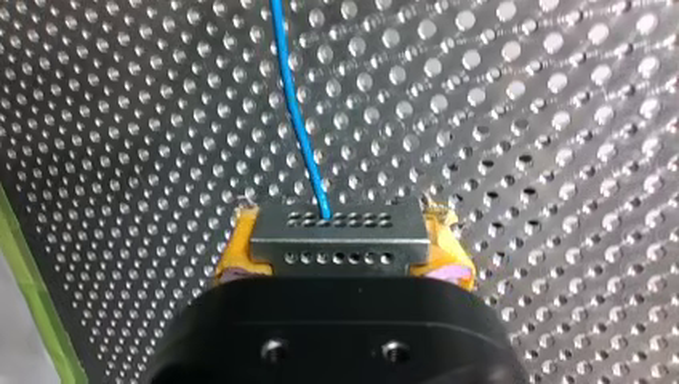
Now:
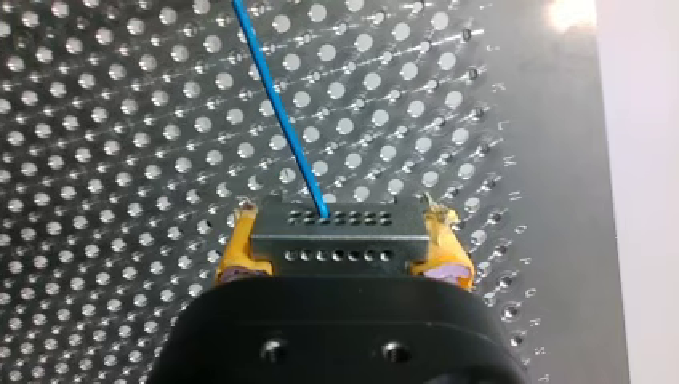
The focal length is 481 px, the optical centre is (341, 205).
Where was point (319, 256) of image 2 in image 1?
moved
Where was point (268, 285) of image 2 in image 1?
on the gripper
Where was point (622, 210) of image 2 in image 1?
out of view
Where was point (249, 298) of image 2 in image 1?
on the gripper
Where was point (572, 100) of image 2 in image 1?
out of view
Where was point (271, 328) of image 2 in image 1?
on the gripper
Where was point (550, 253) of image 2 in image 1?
out of view
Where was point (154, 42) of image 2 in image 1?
out of view
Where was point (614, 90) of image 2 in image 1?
out of view
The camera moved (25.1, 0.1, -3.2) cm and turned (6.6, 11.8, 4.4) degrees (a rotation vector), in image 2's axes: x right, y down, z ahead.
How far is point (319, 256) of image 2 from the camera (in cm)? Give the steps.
Match in image 1: it moved, so can't triangulate
Depth ~ 11.8 cm
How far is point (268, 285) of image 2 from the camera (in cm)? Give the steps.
Match in image 1: it moves with the camera, so can't triangulate
Depth ~ 8.7 cm
